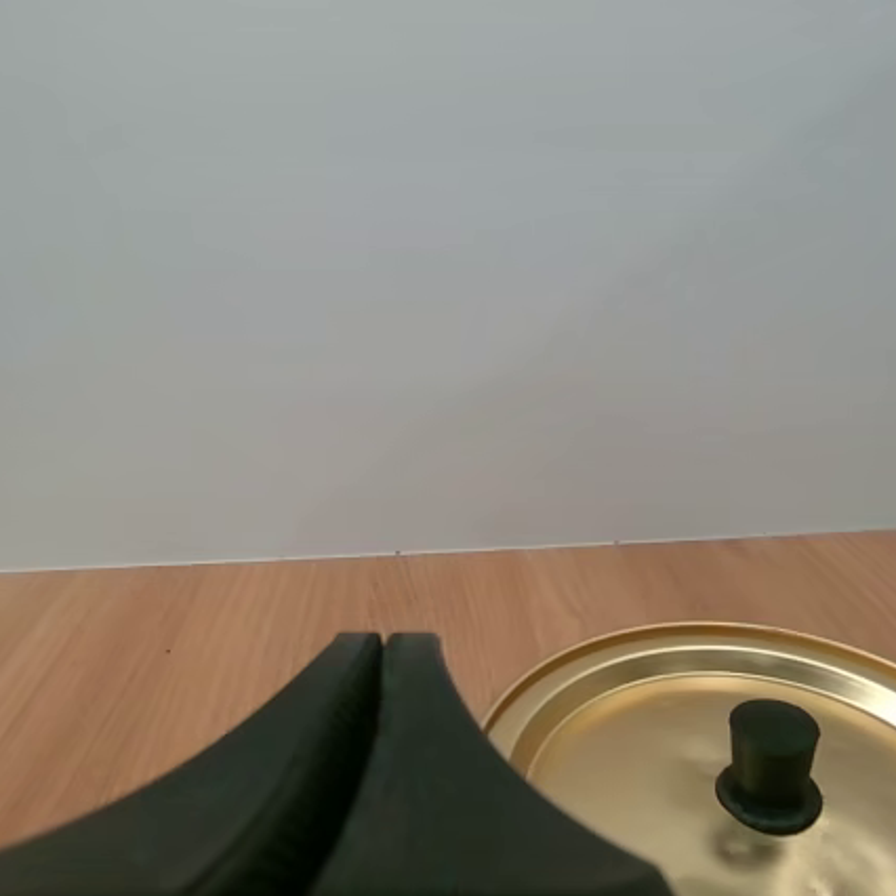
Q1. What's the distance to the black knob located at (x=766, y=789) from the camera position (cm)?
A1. I'd estimate 21.1 cm.

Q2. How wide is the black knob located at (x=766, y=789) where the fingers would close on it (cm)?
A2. 2.1 cm

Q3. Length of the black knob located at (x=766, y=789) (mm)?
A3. I'd say 33 mm.

